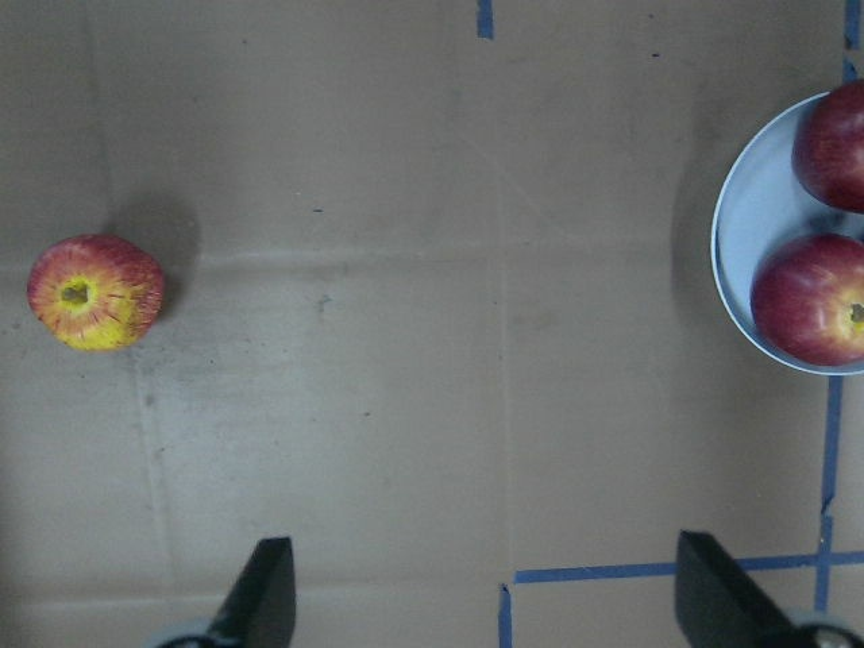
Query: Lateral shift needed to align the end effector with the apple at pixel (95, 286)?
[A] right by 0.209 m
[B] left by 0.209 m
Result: B
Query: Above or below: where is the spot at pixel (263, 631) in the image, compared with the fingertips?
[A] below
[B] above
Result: A
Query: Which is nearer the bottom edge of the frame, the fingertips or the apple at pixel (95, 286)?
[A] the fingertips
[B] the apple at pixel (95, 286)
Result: A
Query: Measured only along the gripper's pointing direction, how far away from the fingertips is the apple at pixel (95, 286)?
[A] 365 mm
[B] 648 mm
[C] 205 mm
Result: C
